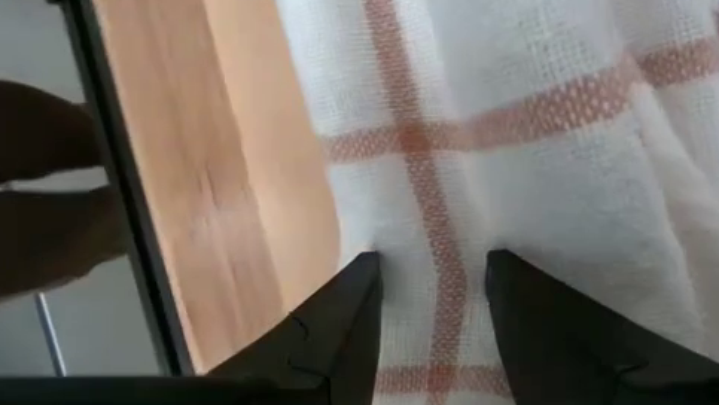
| the spot at [301, 96] / the spot at [395, 329] distance (mm) | 68 |
| camera-to-spot at [301, 96] distance (mm) | 135 |
| the spot at [241, 87] depth estimate (mm) | 147 |
| depth order the spot at [395, 329] vs the spot at [697, 45] - farther | spot at [395, 329] |
